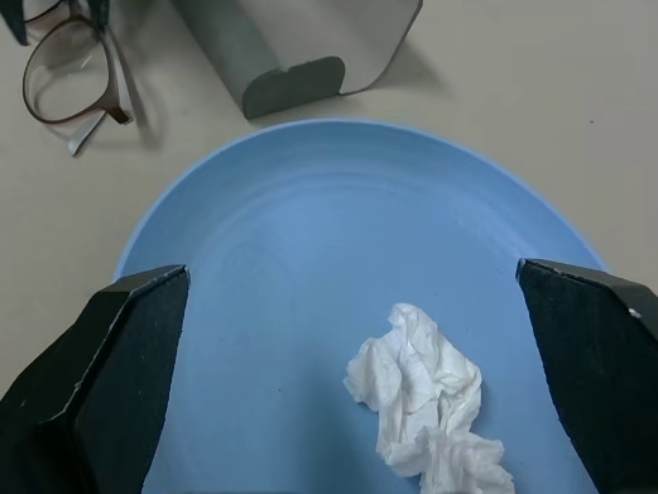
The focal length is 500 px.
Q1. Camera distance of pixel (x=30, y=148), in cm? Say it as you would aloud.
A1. seventeen centimetres

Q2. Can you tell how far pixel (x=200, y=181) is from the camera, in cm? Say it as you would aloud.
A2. fifteen centimetres

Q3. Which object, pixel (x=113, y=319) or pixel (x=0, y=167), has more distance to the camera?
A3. pixel (x=0, y=167)

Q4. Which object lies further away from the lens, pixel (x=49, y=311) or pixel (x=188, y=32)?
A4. pixel (x=188, y=32)

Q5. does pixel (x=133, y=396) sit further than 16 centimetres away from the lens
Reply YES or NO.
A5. NO

